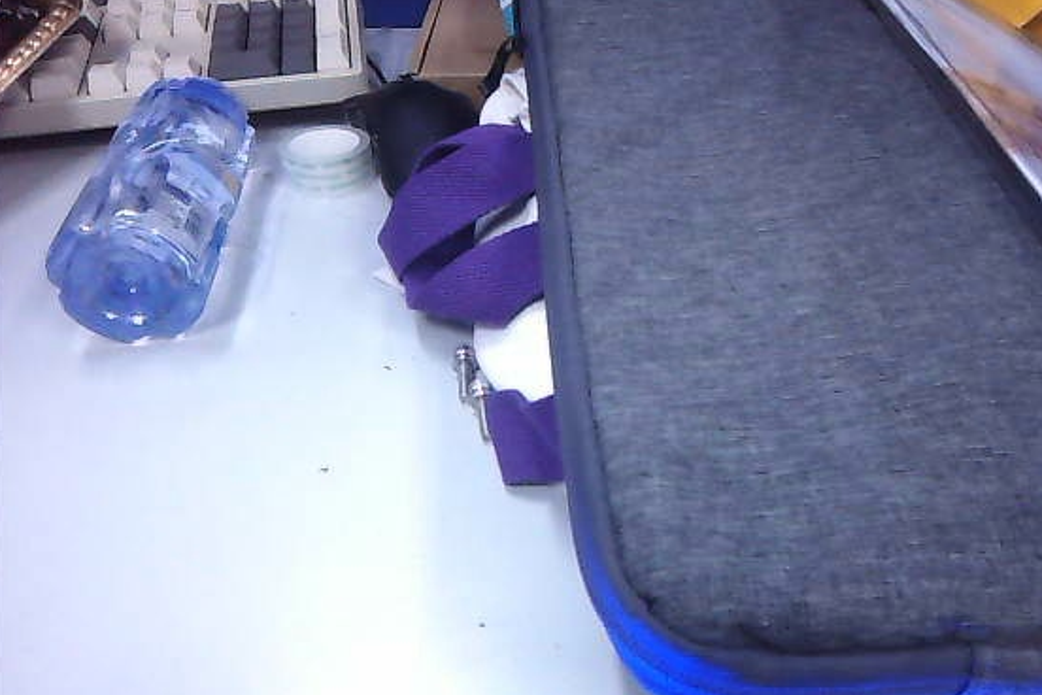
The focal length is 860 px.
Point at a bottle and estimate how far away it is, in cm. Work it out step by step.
Pixel: (155, 208)
Opposite edges: (93, 176), (225, 242)
Size in pixels = √((225 - 93)² + (242 - 176)²) = 148 px
Physical size ≈ 5.8 cm
Distance from the camera = focal length · physical size / size in pixels = 860 · 5.8 / 148 = 33.7 cm
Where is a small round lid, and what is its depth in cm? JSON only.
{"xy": [331, 155], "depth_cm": 44.2}
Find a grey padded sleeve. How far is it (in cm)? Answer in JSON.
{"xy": [839, 293], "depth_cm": 25.3}
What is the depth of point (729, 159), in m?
0.305
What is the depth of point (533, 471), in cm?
27.6
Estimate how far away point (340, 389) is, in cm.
32.3
